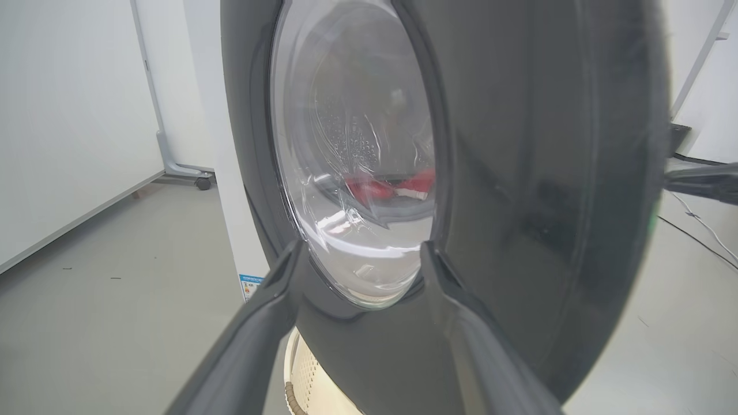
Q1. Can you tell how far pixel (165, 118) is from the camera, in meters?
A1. 1.087 meters

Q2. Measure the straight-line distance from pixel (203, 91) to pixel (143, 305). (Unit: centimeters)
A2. 55.4 centimeters

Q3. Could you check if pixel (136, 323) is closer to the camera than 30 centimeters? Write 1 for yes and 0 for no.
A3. 0

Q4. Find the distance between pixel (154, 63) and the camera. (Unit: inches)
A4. 38.5 inches

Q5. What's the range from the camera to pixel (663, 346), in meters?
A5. 0.662 meters

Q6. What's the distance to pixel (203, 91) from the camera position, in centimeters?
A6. 40.9 centimeters

